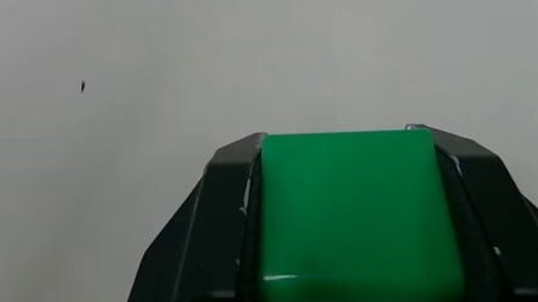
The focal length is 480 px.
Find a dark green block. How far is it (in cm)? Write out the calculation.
Pixel: (362, 270)
Edges: (262, 239), (454, 239)
Span in the image = 454 - 262 = 192 px
Physical span ≈ 2.7 cm
Distance = focal length * physical span / span in the image = 480 * 2.7 / 192 = 6.8 cm
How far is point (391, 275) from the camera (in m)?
0.07
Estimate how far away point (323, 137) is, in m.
0.08
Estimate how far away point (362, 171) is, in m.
0.07
